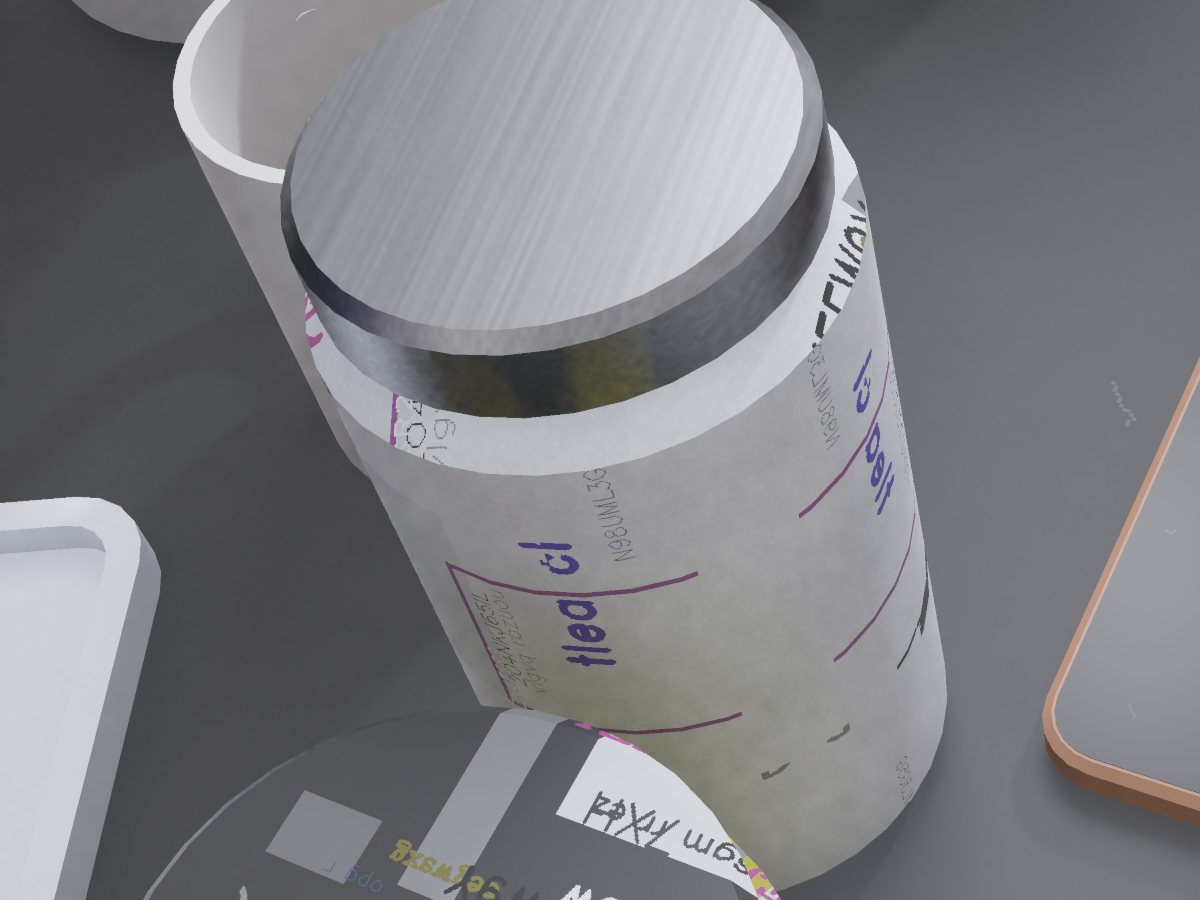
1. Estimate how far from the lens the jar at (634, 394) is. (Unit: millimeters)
About 240 mm
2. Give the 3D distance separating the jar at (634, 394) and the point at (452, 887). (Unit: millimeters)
About 59 mm
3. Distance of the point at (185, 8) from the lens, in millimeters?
About 488 mm
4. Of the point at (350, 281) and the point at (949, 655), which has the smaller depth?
The point at (350, 281)
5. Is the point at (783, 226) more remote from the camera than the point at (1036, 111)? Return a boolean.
False
